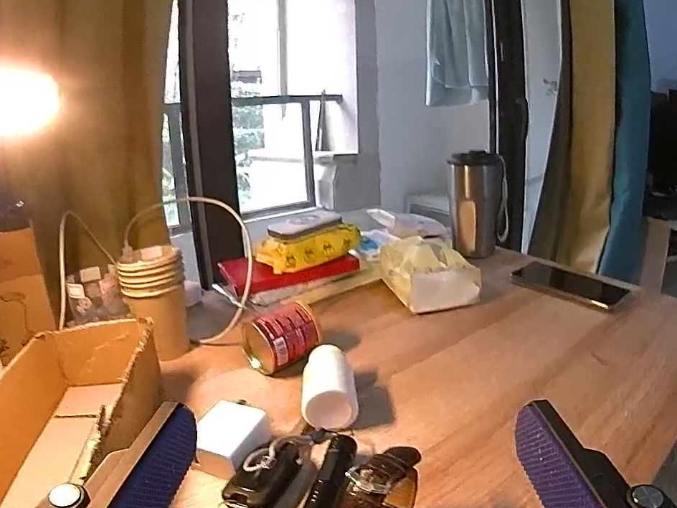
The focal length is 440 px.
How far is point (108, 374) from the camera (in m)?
0.39
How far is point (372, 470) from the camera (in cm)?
21.0
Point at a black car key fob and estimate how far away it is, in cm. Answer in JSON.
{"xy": [252, 493], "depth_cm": 25.1}
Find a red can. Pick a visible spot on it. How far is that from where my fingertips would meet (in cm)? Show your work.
Where the fingertips would meet: at (358, 401), depth ≈ 12.9 cm
Red can: at (284, 334), depth ≈ 40.7 cm
Ahead = object depth − fingertip depth = 40.7 − 12.9 = 27.8 cm
Right of the fingertips ≈ -6.7 cm
Down from the fingertips ≈ 1.4 cm
Total distance = √(ahead² + right² + down²) = √(27.8² + (-6.7)² + 1.4²) = 28.6 cm
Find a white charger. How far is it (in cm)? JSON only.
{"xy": [228, 431], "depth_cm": 29.6}
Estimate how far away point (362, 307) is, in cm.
55.2
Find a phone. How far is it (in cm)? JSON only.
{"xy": [535, 275], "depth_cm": 58.1}
